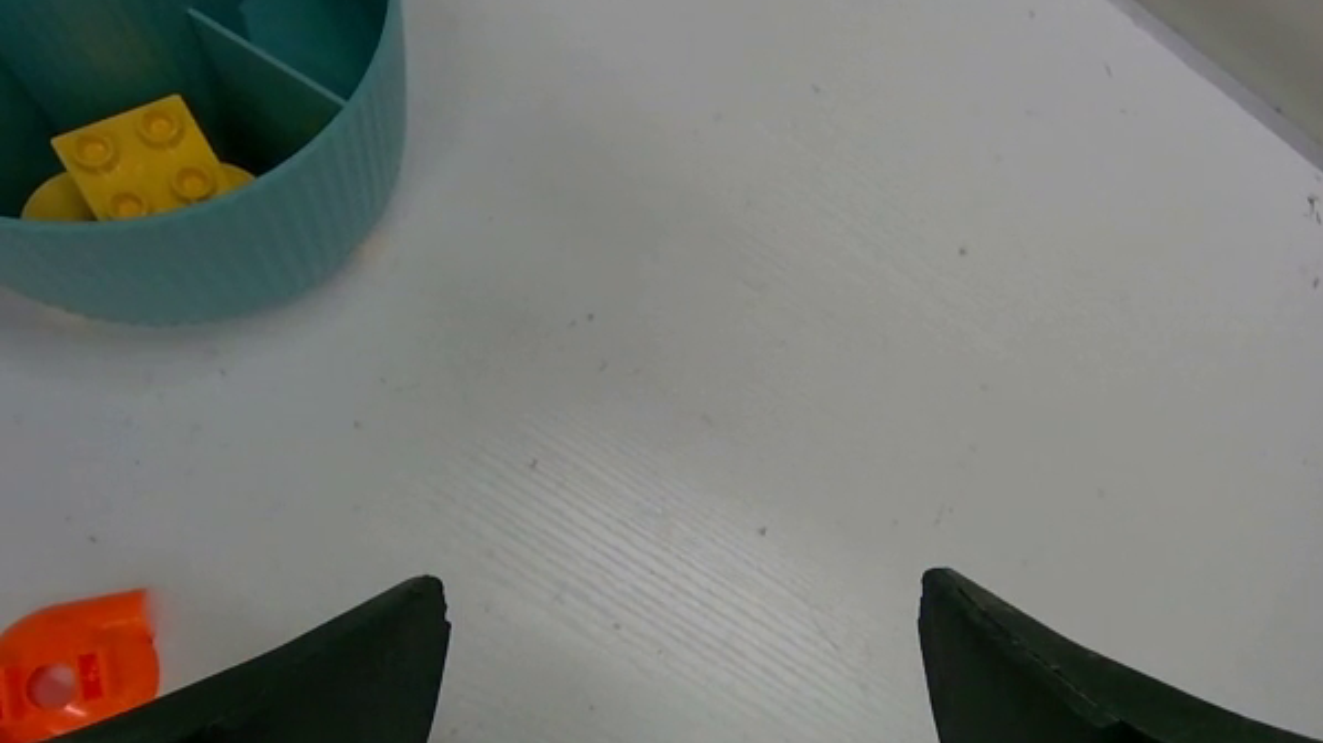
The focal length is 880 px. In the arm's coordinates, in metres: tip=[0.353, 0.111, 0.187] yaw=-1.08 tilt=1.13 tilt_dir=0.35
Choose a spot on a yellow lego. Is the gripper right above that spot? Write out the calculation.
Yellow lego: at (144, 162)
Spot straight below the gripper: (567, 642)
Offset right in the picture ≈ -0.117 m
Offset up in the picture ≈ 0.111 m
Picture right, in the arm's axes = (cos(yaw), sin(yaw)) = (cos(-1.08), sin(-1.08)) = (0.471, -0.882)
Picture up, in the arm's axes = (-sin(yaw), cos(yaw)) = (0.882, 0.471)
Move = offset right × picture right + offset up × picture up = -0.117 × (0.471, -0.882) + 0.111 × (0.882, 0.471) = (0.043, 0.155) m
Target = tip + move = (0.353, 0.111) + (0.043, 0.155) = (0.396, 0.266) m
Distance to move = √(0.043² + 0.155²) = 0.161 m
Lined up (within 0.02 m)? 0.161 ≥ 0.02, so no
